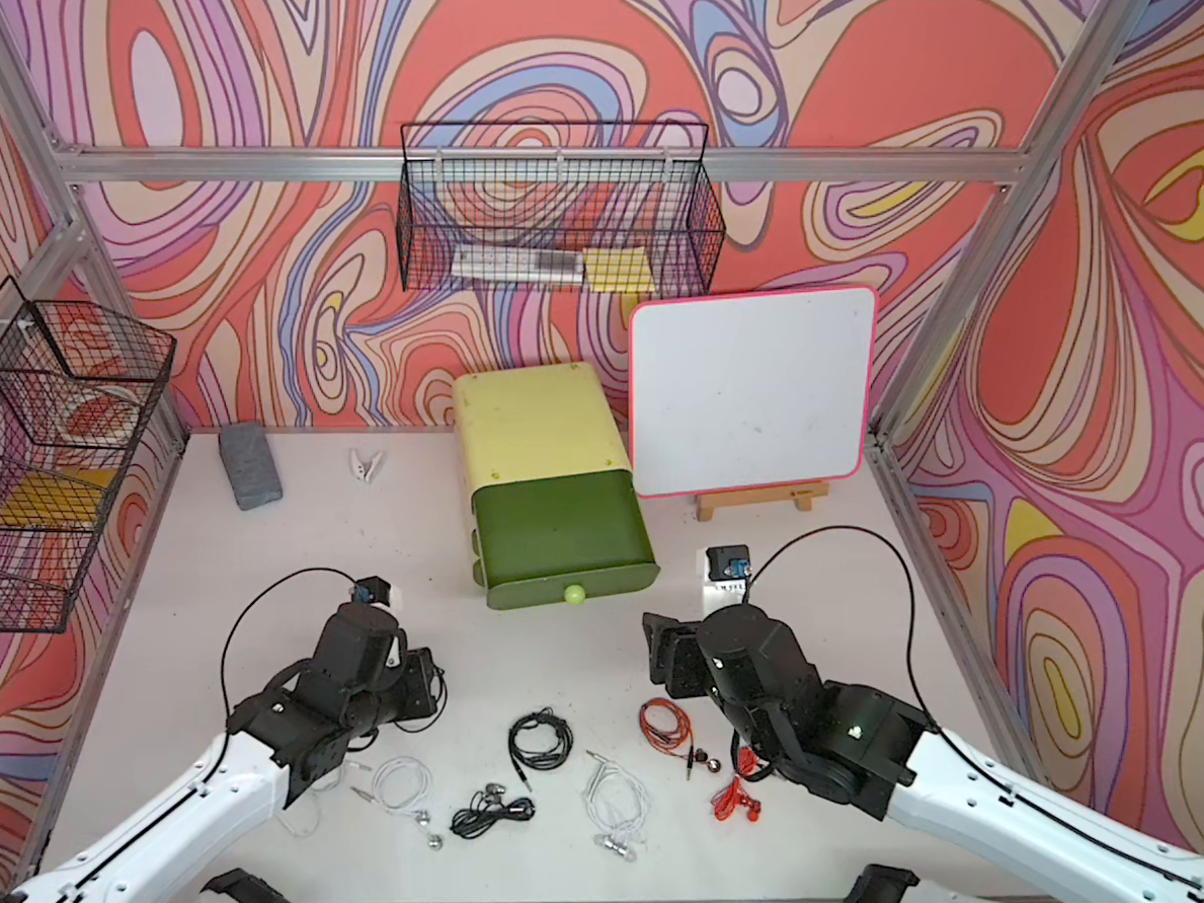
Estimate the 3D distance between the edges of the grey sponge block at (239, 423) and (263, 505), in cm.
15.8
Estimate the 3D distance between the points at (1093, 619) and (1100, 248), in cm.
41.1
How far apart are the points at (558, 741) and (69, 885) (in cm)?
55.6
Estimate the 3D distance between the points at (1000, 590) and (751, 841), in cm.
49.3
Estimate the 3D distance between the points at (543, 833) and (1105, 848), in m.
0.526
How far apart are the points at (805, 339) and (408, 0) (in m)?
0.645
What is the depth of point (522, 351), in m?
1.153
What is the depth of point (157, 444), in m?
1.215
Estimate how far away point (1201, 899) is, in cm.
42.4
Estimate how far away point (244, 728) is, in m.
0.575
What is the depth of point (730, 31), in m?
0.828
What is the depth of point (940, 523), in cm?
112.2
